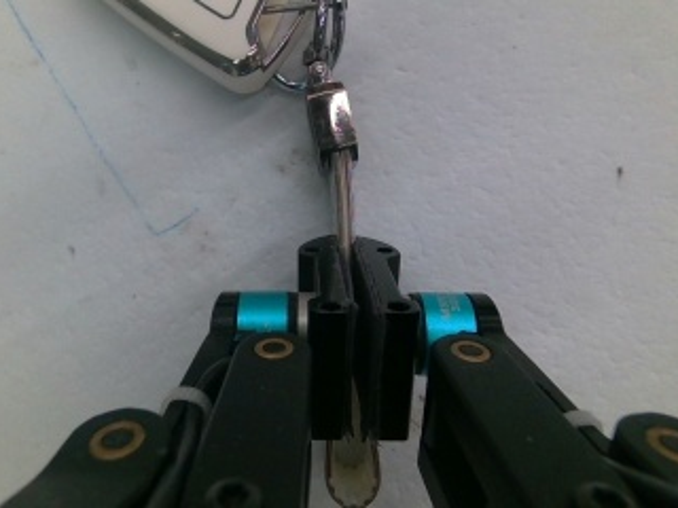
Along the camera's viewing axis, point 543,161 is 116 mm out.
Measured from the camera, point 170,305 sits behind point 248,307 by 40 mm.
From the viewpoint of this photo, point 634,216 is 116 mm away.
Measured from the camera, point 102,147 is 118 mm away.
